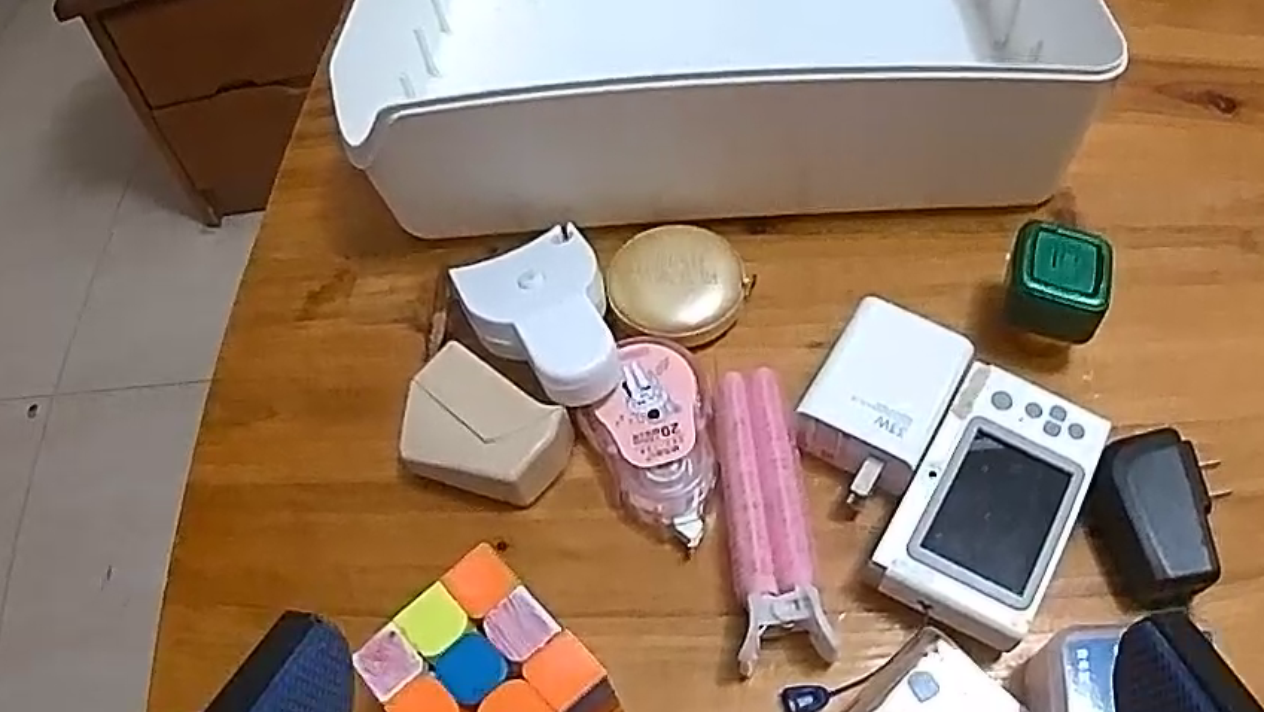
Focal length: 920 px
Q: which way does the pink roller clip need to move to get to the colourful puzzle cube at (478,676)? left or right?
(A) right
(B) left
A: (B) left
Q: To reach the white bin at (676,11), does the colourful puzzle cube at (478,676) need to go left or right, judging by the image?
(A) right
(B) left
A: (A) right
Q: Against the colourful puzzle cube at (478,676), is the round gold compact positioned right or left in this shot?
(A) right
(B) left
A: (A) right
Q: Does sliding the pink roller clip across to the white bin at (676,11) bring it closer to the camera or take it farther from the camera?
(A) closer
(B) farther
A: (B) farther
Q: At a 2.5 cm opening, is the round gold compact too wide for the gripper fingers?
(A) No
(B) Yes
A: (B) Yes
